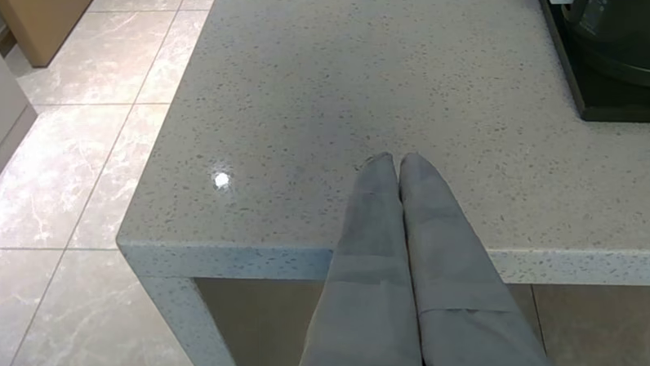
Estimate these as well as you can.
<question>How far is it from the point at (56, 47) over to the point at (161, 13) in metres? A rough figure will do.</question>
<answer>0.5 metres.</answer>
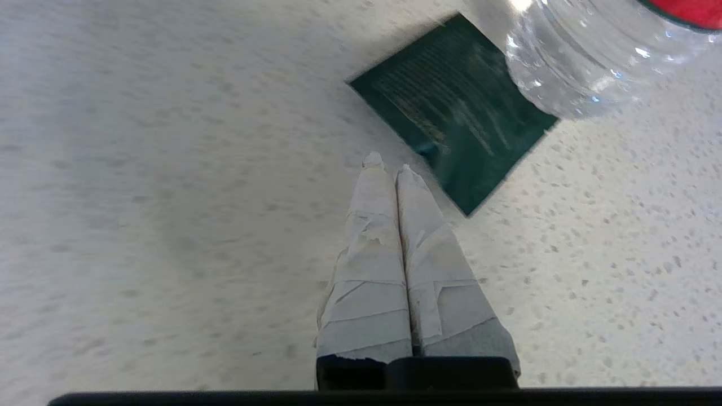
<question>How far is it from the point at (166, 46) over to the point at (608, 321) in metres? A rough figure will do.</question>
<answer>0.2 metres.</answer>
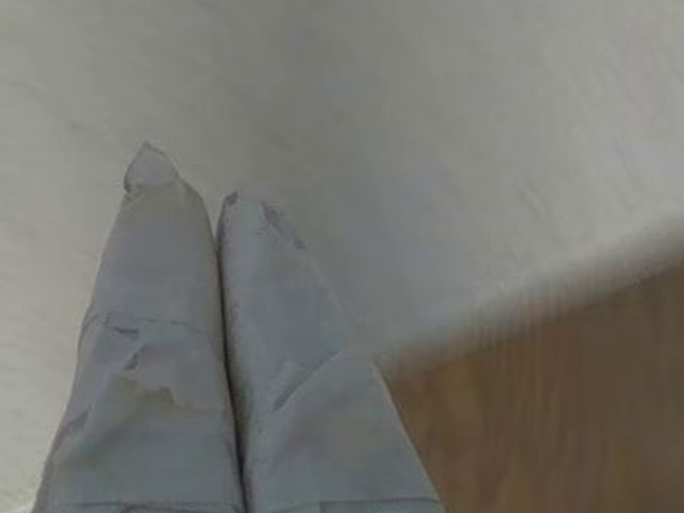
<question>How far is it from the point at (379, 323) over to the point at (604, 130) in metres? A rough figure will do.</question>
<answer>0.1 metres.</answer>
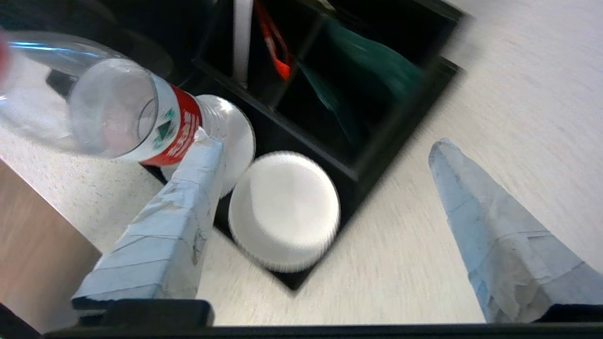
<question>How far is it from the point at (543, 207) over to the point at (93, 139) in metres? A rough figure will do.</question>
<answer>0.3 metres.</answer>
